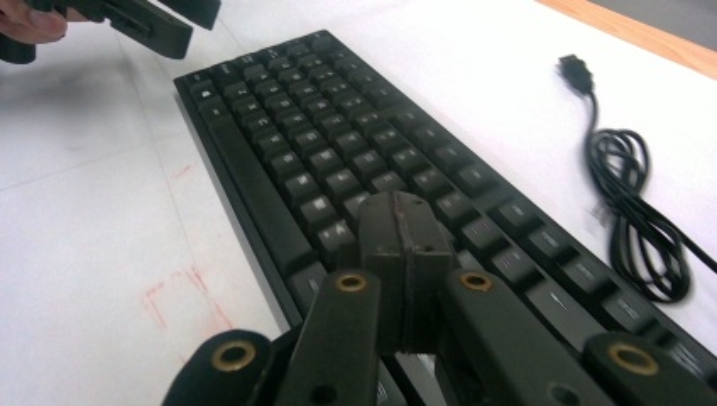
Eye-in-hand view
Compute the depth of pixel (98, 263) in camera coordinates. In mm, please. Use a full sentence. Along the camera's viewing axis, pixel (98, 263) is 183 mm out.
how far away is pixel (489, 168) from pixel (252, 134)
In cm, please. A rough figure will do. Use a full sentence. Measured in 3D, the distance from pixel (252, 134) to pixel (489, 168) is 13 cm.
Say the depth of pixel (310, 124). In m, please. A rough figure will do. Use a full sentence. The camera sees pixel (310, 124) at a depth of 0.22 m.
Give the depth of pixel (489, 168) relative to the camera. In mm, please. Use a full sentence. Pixel (489, 168) is at a depth of 193 mm.
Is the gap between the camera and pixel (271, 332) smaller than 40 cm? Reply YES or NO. YES.
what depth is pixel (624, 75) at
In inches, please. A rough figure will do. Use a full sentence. Measured from the camera, pixel (624, 75) is 11 in away.
